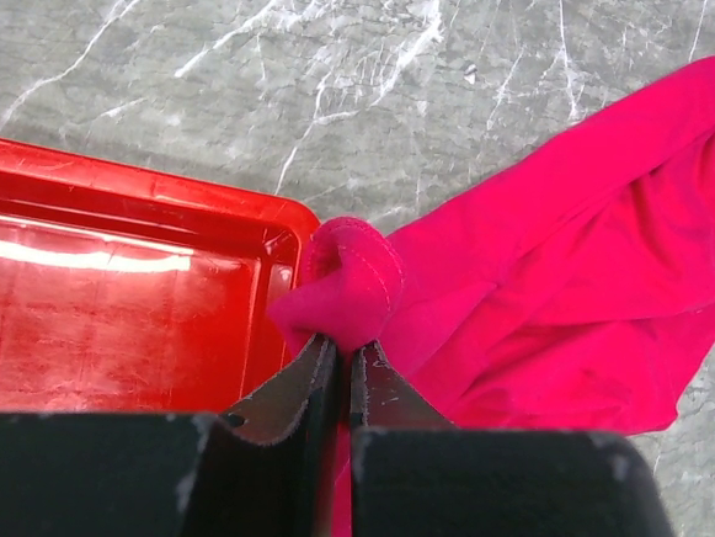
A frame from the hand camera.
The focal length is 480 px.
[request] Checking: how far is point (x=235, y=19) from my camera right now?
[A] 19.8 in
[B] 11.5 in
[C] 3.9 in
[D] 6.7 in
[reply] B
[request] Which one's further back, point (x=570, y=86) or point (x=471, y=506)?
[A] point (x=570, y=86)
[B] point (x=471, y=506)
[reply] A
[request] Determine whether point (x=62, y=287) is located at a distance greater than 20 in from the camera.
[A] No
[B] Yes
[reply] A
